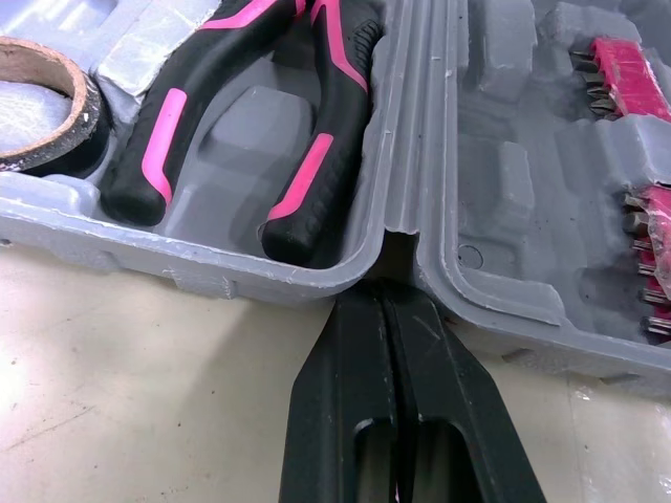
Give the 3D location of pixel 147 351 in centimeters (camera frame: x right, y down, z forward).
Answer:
(-4.0, 2.1, 8.5)

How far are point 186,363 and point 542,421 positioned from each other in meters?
0.078

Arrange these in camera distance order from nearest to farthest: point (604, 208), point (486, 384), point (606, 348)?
point (486, 384)
point (606, 348)
point (604, 208)

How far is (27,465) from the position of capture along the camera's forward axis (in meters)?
0.073

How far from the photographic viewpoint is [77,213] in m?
0.081

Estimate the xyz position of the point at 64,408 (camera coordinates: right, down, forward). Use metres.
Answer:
(-0.052, 0.030, 0.078)

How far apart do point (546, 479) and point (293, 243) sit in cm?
7.2

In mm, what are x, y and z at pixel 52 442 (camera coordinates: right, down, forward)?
(-52, 35, 75)

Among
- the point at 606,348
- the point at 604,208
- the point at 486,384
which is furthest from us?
the point at 604,208

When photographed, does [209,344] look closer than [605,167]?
Yes

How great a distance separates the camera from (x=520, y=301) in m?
0.084

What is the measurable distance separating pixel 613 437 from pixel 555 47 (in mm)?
138

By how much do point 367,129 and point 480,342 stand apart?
58 mm

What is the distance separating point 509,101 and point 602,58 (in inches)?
1.89

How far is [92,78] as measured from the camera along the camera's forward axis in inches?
4.06

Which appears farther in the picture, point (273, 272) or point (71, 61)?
point (71, 61)

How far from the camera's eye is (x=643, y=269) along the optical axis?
10.5 centimetres

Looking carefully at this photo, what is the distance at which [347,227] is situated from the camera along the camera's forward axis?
9.3cm

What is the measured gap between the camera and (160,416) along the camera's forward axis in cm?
8.0

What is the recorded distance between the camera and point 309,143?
100mm

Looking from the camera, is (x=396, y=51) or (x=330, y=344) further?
(x=396, y=51)

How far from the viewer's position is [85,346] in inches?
3.29

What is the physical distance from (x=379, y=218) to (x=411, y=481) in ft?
0.157
